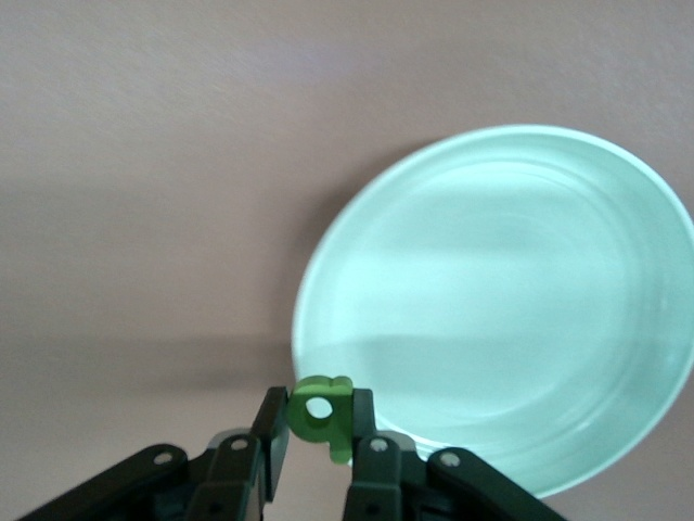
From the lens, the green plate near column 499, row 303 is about 0.22 metres away.
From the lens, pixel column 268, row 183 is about 0.20 metres away.
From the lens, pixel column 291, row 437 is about 0.24 metres away.
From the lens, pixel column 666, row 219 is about 0.19 metres away.
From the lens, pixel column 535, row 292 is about 0.22 metres away.
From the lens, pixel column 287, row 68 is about 0.19 metres away.
